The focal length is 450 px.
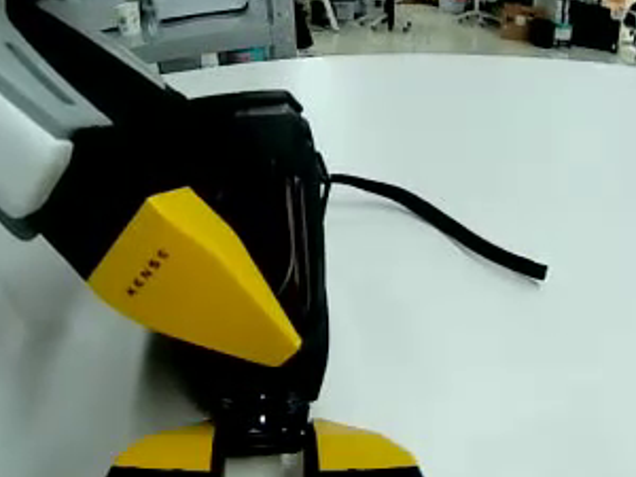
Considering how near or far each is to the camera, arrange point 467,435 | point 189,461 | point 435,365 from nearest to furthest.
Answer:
point 189,461 → point 467,435 → point 435,365

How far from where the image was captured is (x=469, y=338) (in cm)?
16.5

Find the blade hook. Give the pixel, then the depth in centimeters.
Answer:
[263, 422], 11.8 centimeters

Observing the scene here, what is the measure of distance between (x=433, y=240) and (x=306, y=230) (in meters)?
0.11

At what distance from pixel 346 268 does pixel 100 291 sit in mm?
125

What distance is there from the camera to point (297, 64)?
470 mm

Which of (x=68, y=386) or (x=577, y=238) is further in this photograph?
(x=577, y=238)

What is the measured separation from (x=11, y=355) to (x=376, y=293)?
0.16 meters

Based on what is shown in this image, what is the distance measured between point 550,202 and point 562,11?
185.54 inches

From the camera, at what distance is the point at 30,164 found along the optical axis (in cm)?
7.5

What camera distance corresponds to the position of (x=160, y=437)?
0.09 m

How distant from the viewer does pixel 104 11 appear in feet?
3.20

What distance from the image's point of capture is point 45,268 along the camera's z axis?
19.9 cm

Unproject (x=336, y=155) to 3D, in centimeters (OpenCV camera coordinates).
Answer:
(1.2, -5.3, 28.8)

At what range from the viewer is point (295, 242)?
0.381ft

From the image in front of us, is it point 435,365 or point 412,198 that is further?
point 412,198

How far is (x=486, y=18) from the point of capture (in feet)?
13.89

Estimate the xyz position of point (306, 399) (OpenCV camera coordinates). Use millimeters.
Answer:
(-3, 47, 125)
